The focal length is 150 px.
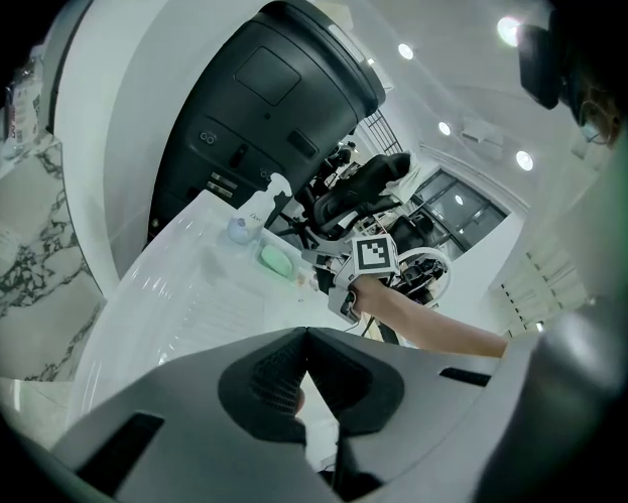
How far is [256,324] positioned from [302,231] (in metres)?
1.18

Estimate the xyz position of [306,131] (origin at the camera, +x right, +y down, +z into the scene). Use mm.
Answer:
(-20, -385, 414)

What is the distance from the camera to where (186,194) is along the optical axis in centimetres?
43.2

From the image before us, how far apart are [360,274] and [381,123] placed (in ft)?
21.37

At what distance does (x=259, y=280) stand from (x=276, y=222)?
3.695 ft

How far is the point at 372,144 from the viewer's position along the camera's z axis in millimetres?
4807

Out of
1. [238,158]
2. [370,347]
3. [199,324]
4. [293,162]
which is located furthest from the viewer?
[293,162]

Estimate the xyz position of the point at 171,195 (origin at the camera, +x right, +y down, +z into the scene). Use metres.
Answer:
(-0.516, -0.210, 0.410)

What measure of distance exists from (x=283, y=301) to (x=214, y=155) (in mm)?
491

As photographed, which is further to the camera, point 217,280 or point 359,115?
point 359,115

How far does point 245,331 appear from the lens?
227 mm

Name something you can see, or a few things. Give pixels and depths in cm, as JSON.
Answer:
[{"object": "white table", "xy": [192, 307], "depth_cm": 17.5}, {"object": "white spray bottle", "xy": [272, 193], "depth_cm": 25.6}, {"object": "big black machine", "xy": [262, 116], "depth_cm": 34.3}]

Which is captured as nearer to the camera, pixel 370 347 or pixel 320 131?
pixel 370 347

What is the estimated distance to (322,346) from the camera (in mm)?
87

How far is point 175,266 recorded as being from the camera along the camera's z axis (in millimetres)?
181

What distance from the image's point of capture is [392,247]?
233 mm

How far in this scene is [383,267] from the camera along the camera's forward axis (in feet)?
0.74

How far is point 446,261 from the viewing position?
0.34 meters
